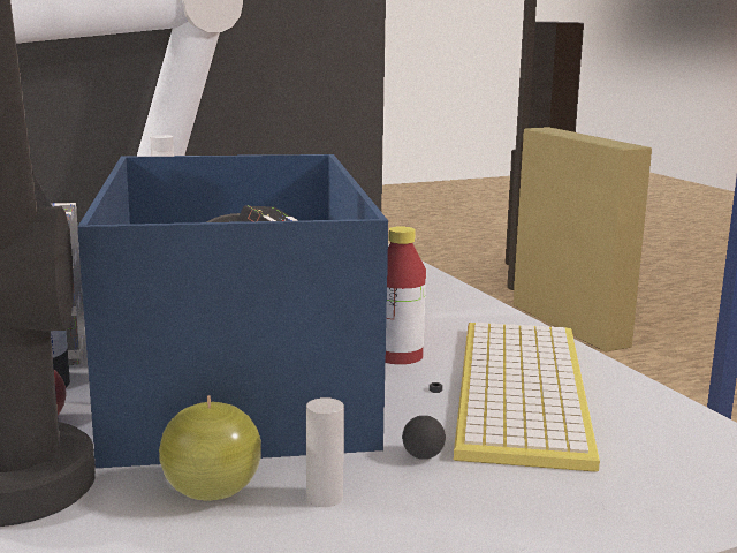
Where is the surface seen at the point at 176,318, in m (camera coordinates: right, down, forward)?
(-0.165, 0.036, 0.790)

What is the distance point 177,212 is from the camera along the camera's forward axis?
1138 mm

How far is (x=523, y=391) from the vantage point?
0.96 m

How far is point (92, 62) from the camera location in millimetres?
1385

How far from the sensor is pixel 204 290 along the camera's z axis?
787 mm

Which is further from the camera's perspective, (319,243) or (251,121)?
(251,121)

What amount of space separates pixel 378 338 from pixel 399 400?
164 mm

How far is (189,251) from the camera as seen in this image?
0.78 metres

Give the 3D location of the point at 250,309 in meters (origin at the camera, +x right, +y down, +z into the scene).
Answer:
(-0.103, 0.029, 0.798)

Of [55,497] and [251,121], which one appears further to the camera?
[251,121]

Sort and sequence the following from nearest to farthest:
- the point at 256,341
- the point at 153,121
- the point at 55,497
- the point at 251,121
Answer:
the point at 55,497 < the point at 256,341 < the point at 153,121 < the point at 251,121

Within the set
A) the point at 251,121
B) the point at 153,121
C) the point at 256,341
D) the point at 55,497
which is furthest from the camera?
the point at 251,121

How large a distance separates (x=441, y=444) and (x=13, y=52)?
0.48 meters

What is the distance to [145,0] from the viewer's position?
125.7 centimetres

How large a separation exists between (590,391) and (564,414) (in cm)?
10.8

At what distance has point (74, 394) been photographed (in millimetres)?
970

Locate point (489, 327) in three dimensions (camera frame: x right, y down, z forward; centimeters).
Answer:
(15.3, 6.4, 115.4)

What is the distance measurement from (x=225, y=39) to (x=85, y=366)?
0.64 m

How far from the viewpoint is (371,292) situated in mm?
812

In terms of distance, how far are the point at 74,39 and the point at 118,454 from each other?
781 mm

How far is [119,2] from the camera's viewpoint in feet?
4.07

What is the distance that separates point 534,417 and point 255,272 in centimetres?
31.2
